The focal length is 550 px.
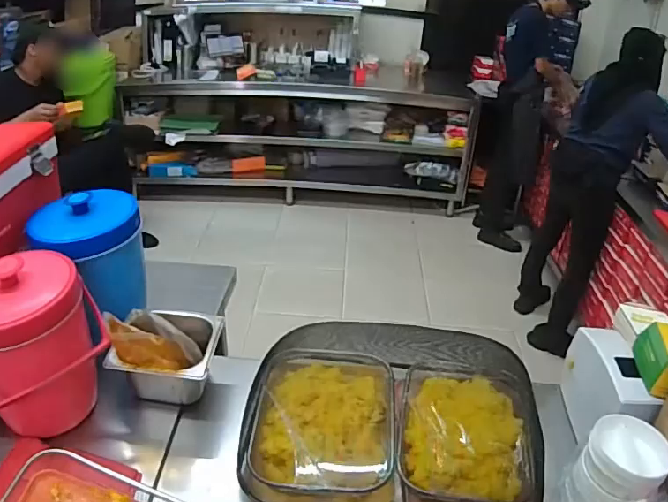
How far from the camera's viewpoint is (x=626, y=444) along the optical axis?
640 mm

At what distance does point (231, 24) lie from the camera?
344.6cm

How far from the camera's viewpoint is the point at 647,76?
1.757 metres

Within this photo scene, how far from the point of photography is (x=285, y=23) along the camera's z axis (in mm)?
3385

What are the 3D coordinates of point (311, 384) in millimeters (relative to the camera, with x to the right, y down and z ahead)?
(-38, 219, 882)

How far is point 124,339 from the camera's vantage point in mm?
789

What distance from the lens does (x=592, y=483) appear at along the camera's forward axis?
629 mm

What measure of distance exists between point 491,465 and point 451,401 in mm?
147

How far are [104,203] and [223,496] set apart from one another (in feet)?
1.798

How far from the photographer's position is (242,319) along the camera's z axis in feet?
7.771

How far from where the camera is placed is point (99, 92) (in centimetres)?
275.6

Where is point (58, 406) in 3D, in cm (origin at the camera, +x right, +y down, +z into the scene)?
(-46.6, 24.3, 80.2)

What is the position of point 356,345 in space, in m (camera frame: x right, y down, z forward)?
(0.040, 0.169, 0.972)

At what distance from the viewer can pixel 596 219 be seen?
1881 millimetres
